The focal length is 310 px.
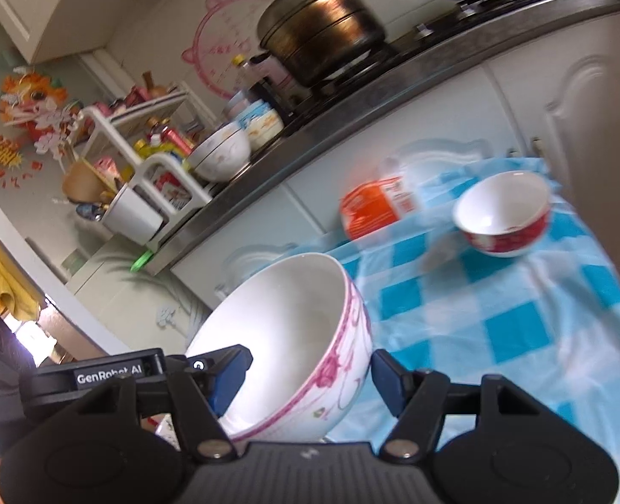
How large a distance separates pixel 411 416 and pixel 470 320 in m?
0.221

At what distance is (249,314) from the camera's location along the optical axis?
193 millimetres

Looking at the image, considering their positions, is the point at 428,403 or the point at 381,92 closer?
the point at 428,403

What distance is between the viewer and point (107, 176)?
53.1 cm

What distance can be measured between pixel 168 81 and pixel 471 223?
1.034 m

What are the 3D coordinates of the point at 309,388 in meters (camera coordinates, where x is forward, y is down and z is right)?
(0.105, 0.048, 0.000)

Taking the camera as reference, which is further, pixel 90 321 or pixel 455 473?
pixel 90 321

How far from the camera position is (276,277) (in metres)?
0.190

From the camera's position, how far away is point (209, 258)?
2.133 feet

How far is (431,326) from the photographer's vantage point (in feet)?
0.903

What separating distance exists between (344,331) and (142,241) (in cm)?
62.2

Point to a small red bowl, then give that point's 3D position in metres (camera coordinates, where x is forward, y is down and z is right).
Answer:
(505, 214), at (0.287, -0.043, 0.203)

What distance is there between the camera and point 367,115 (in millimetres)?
413

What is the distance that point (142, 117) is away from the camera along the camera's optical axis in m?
0.631

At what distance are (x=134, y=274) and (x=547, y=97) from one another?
2.985 ft

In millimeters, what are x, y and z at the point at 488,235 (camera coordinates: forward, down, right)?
(242, -17, 152)

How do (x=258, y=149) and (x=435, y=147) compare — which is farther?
(x=258, y=149)

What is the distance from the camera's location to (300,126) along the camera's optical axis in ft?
1.513
